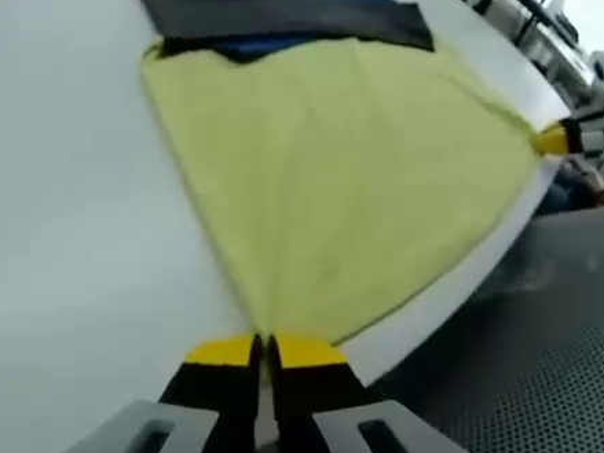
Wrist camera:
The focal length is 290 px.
<question>Please report the distance between the lens and the yellow garment @ (340, 183). Reply in plain English.</question>
<answer>Roughly 6.5 inches from the viewpoint.</answer>
<question>Is the spot at pixel (292, 79) nearer to the camera than the spot at pixel (32, 227), or the other way round? Reply in plain English.</question>
<answer>Looks like the spot at pixel (32, 227).</answer>
<question>How far back from the lens is the spot at pixel (268, 351)? Reply in plain English.</question>
<answer>About 4.6 inches.</answer>
<question>How far off is the spot at pixel (171, 54) from whoever took this picture? Reply in plain English.</question>
<answer>Somewhere near 7.2 inches.</answer>
<question>How much further from the lens than the spot at pixel (421, 309) is the spot at pixel (343, 2)? Reply in plain English.</question>
<answer>Approximately 5.0 inches.</answer>
<question>the camera and the spot at pixel (55, 165) less than 10 inches apart? Reply YES or NO.</question>
<answer>YES</answer>
